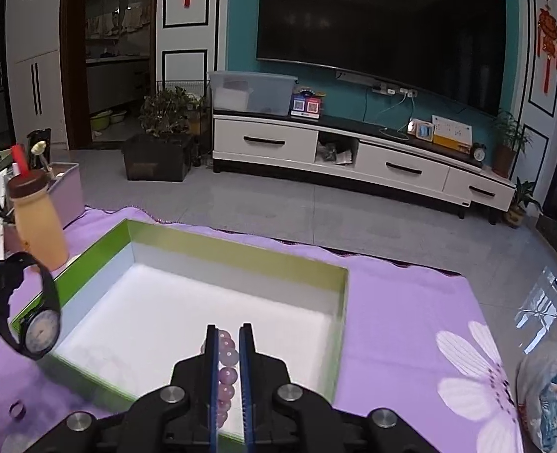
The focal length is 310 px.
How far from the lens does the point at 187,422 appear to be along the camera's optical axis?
0.063m

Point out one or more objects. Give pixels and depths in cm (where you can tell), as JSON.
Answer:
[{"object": "small ring", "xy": [17, 410]}, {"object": "box", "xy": [340, 331], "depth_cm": 25.1}, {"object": "watch", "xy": [39, 326]}, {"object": "pink bead bracelet", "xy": [228, 371]}, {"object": "purple flowered cloth", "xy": [409, 331], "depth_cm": 34.9}]

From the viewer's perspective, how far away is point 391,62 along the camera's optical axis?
1.657 m

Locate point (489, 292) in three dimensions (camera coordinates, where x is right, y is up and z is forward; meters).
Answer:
(1.042, -0.283, 1.210)

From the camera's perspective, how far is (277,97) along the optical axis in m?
1.647

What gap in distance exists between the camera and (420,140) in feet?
5.892

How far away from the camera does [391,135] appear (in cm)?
171.9

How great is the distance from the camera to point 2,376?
195 millimetres

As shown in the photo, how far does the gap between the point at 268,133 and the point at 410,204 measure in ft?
3.276

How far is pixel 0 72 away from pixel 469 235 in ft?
16.849

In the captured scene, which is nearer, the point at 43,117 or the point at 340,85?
the point at 340,85

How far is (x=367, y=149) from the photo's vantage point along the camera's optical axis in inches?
66.64

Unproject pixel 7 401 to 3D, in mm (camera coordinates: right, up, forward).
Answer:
(-263, -170, 174)

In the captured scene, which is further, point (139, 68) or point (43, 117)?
point (139, 68)

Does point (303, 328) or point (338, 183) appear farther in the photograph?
point (338, 183)

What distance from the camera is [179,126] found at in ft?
6.061

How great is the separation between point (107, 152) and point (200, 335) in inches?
93.90

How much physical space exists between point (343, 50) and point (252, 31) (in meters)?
0.583
